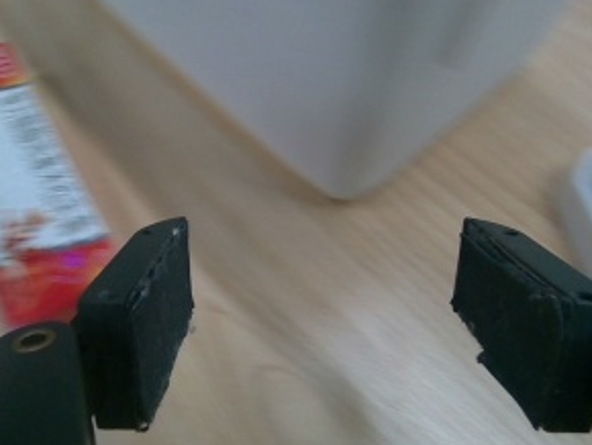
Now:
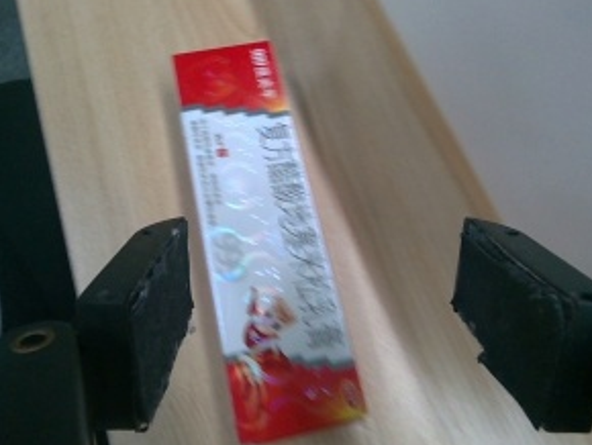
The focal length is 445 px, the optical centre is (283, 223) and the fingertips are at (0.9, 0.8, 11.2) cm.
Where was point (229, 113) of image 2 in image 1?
out of view
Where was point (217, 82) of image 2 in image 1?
out of view
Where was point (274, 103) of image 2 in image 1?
[9, 80]
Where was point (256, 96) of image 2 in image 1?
out of view
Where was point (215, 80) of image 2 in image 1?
out of view
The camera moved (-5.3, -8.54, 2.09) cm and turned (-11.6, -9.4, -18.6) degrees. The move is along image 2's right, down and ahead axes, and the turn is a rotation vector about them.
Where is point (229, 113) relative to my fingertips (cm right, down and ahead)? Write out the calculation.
Match in image 1: out of view, so can't triangulate
Estimated depth ≈ 16.5 cm
Right of the camera = (x − centre x) × depth / focal length = (229 − 283) × 16.5 / 445 = -2.0 cm
Down from the camera = (y − centre y) × depth / focal length = (113 − 223) × 16.5 / 445 = -4.1 cm
Offset = (right, down, depth) − fingertips = (-2.0, -4.1, 16.5) − (0.9, 0.8, 11.2) = (-2.9, -4.9, 5.3) cm
Between the fingers? no
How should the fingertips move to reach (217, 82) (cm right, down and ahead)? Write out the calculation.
Match in image 1: out of view, so can't triangulate
Estimated depth ≈ 16.9 cm
Right of the camera = (x − centre x) × depth / focal length = (217 − 283) × 16.9 / 445 = -2.5 cm
Down from the camera = (y − centre y) × depth / focal length = (82 − 223) × 16.9 / 445 = -5.4 cm
Offset = (right, down, depth) − fingertips = (-2.5, -5.4, 16.9) − (0.9, 0.8, 11.2) = (-3.4, -6.2, 5.7) cm
Between the fingers? no
